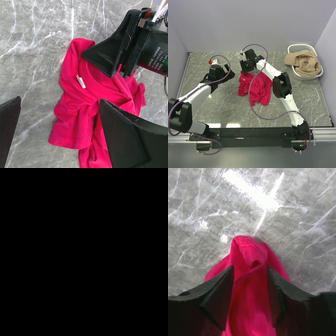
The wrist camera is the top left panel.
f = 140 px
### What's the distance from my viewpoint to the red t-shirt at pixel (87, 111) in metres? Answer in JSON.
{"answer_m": 0.283}

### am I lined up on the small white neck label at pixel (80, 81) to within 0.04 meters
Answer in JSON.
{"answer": false}

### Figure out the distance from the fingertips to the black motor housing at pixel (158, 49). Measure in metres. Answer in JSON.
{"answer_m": 0.148}

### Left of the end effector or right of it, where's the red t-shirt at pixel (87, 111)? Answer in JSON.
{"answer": "right"}

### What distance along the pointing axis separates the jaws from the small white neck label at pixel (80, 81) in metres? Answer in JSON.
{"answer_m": 0.099}

